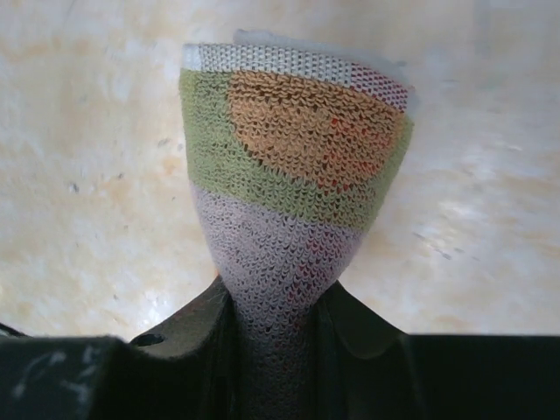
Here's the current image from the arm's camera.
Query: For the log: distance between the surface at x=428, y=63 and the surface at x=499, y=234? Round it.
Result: 10 centimetres
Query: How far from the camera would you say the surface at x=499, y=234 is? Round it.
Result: 20 centimetres
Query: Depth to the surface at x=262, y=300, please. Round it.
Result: 10 centimetres
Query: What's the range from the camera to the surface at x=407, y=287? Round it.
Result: 23 centimetres
